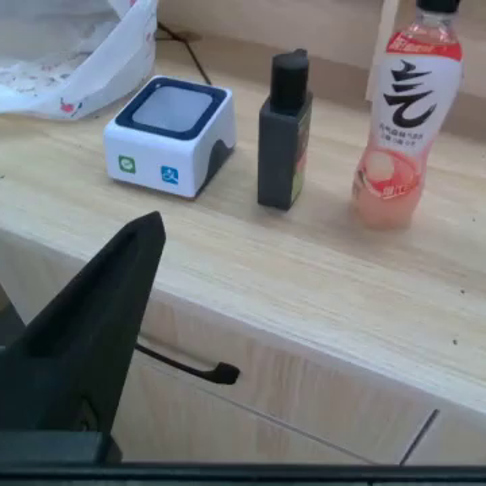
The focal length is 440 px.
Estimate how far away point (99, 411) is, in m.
0.08
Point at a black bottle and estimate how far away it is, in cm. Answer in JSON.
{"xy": [285, 114], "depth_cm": 38.0}
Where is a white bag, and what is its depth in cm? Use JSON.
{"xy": [42, 58], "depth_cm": 63.0}
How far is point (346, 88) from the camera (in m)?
0.64
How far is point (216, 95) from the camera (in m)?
0.46
